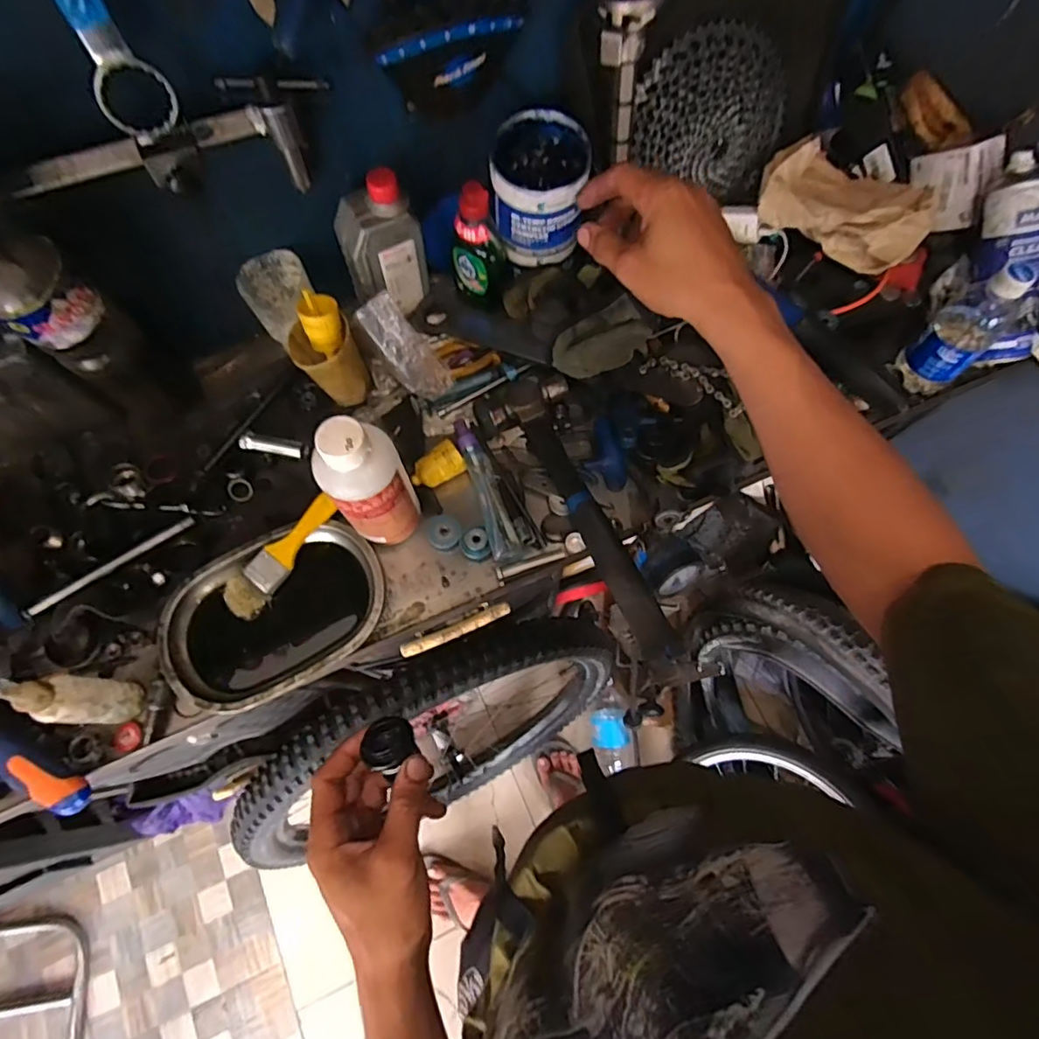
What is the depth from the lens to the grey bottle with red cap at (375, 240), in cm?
61.0
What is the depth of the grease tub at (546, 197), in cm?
60.5
